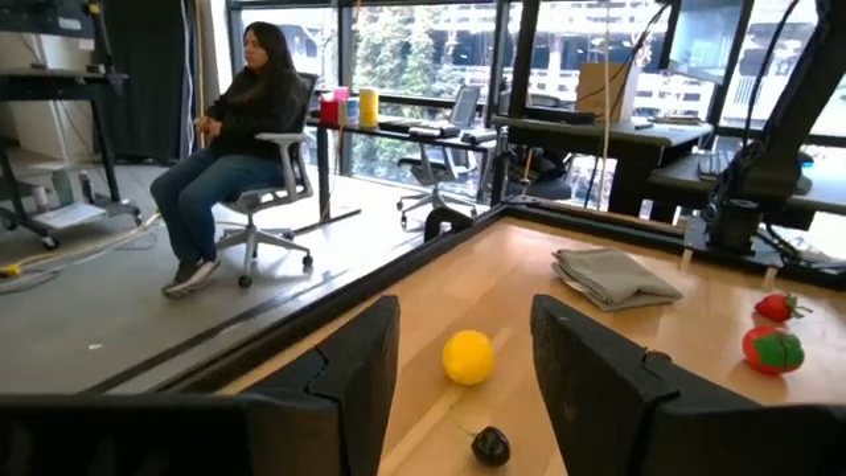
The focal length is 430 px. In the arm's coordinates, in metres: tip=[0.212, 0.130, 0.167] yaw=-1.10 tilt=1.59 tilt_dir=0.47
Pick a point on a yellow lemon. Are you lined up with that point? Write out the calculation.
Yellow lemon: at (468, 349)
Going straight down, the gripper lands: below the picture
Offset right in the picture ≈ 0.034 m
Offset up in the picture ≈ 0.206 m
Picture right, in the arm's axes = (cos(yaw), sin(yaw)) = (cos(-1.10), sin(-1.10)) = (0.454, -0.891)
Picture up, in the arm's axes = (-sin(yaw), cos(yaw)) = (0.891, 0.454)
Move = offset right × picture right + offset up × picture up = 0.034 × (0.454, -0.891) + 0.206 × (0.891, 0.454) = (0.199, 0.063) m
Goal = tip + move = (0.212, 0.130) + (0.199, 0.063) = (0.411, 0.193) m
Length of the move = √(0.199² + 0.063²) = 0.209 m
Lined up (within 0.02 m)? 0.209 ≥ 0.02, so no
